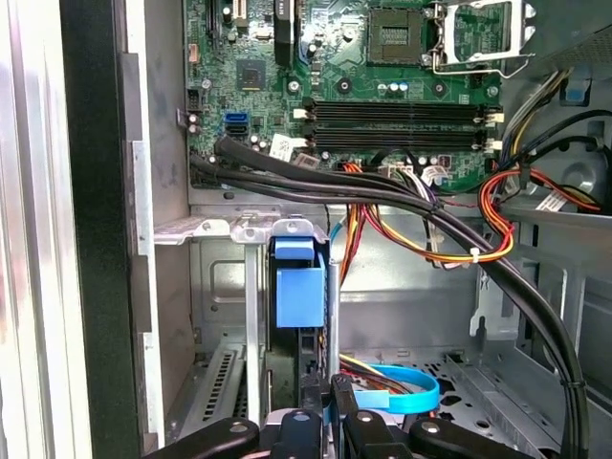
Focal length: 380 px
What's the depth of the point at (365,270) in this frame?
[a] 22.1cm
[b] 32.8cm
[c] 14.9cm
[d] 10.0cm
[b]
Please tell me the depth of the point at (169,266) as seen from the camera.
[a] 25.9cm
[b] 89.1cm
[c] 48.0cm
[a]
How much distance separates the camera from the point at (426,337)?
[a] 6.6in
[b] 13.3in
[b]
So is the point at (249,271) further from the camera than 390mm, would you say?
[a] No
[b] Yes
[a]
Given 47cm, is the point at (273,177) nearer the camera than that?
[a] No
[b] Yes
[b]
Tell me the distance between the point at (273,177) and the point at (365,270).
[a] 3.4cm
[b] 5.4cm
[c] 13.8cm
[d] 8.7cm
[c]
